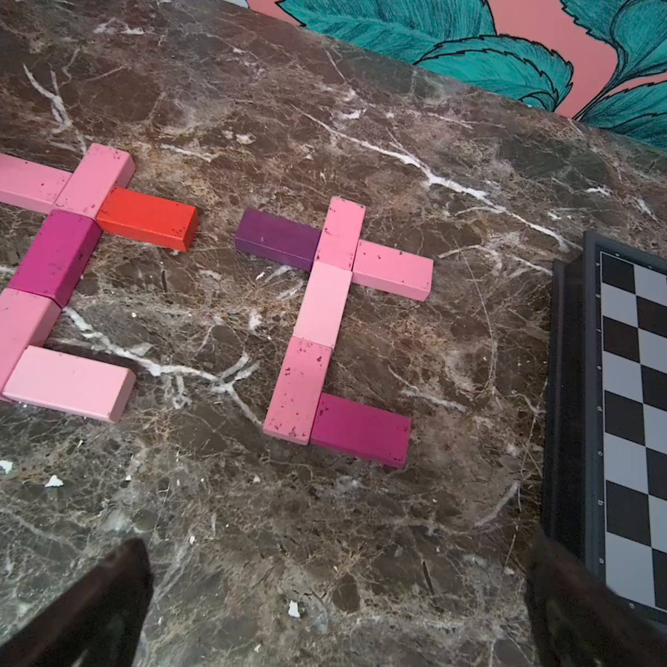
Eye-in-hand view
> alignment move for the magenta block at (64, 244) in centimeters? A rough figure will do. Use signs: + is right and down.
-18, -3
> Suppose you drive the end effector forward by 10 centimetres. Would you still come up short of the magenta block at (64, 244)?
yes
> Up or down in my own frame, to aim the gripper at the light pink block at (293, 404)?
down
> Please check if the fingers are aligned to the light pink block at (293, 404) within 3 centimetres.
no
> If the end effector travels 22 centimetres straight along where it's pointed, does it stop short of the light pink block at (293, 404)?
no
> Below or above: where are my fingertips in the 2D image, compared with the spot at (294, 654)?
above
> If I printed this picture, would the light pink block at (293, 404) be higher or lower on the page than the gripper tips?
higher
